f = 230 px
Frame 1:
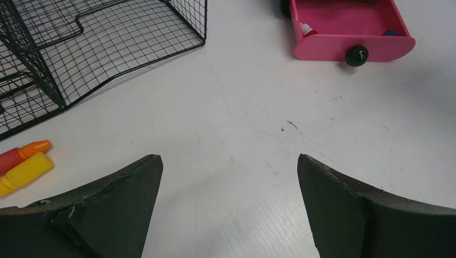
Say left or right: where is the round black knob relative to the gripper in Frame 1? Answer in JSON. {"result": "right"}
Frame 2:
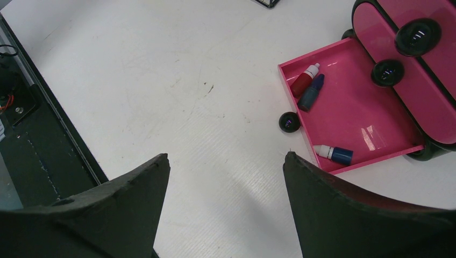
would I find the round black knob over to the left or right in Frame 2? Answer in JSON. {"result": "right"}
